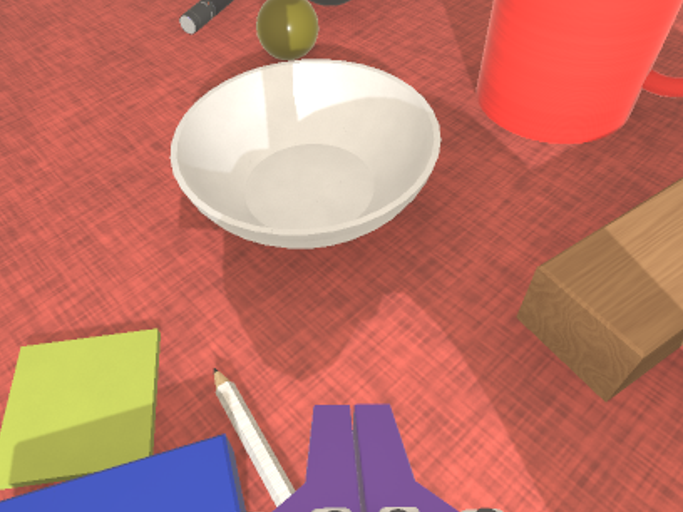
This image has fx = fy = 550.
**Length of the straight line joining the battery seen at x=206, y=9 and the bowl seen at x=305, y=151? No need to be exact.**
166 mm

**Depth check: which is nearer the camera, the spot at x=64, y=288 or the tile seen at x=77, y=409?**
the tile seen at x=77, y=409

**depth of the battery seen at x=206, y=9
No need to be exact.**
392 mm

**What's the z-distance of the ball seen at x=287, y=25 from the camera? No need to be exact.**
337 mm

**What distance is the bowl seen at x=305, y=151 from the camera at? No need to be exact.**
303 mm

